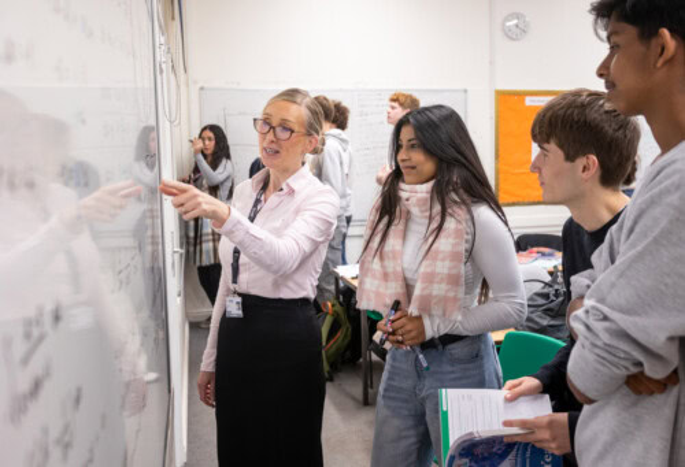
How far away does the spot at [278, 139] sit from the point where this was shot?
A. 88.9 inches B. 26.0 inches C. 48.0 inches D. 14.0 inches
A

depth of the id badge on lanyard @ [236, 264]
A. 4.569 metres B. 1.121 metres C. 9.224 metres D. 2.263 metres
D

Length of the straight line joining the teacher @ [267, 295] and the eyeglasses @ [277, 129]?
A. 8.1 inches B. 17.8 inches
B

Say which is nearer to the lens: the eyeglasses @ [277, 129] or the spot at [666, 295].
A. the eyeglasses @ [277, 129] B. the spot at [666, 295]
B

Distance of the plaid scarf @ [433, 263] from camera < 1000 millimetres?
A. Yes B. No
B

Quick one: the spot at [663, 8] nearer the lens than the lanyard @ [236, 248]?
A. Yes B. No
A

